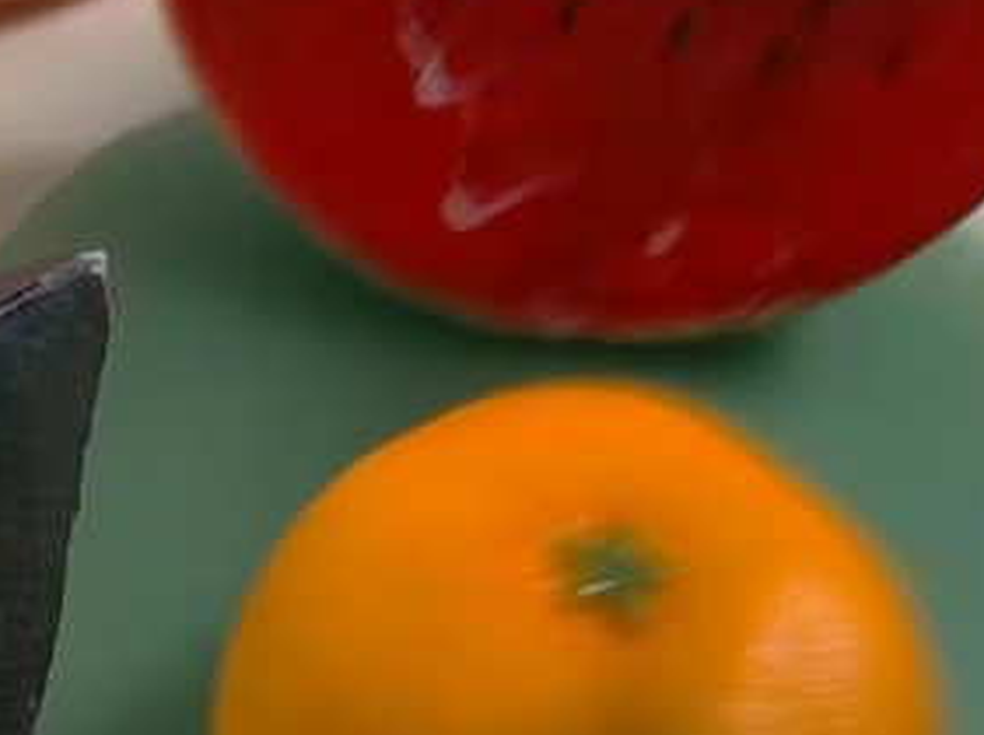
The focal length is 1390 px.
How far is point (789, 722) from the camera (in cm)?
11.8
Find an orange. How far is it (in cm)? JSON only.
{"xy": [572, 733], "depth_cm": 11.3}
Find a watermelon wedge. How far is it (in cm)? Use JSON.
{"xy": [621, 89], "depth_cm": 21.5}
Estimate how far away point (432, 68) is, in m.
0.214
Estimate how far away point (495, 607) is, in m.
0.120
